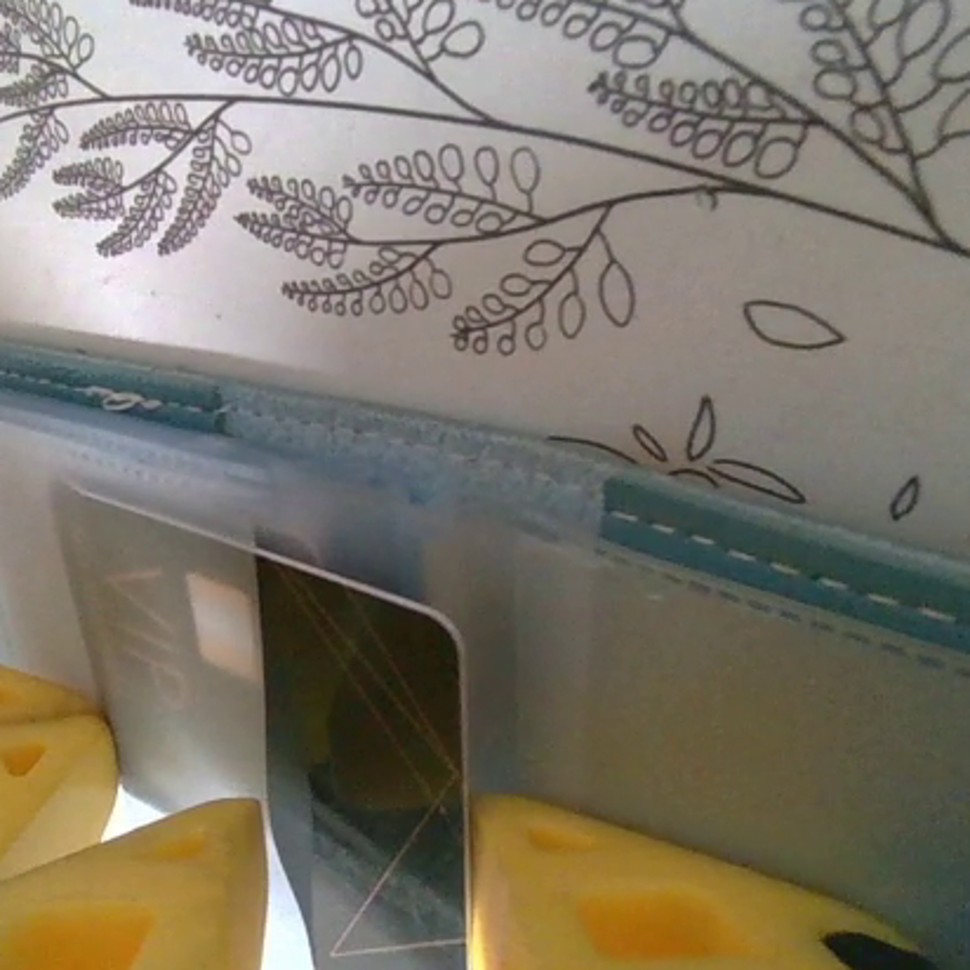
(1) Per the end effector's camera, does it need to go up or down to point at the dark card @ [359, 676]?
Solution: Up.
